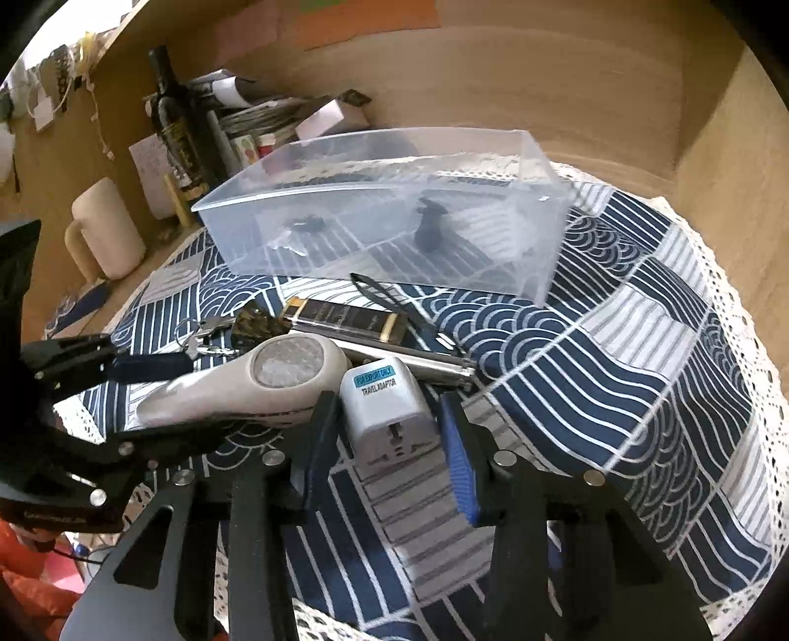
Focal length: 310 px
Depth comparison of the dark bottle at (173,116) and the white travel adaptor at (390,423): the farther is the dark bottle.
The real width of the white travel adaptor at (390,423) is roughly 3 cm.
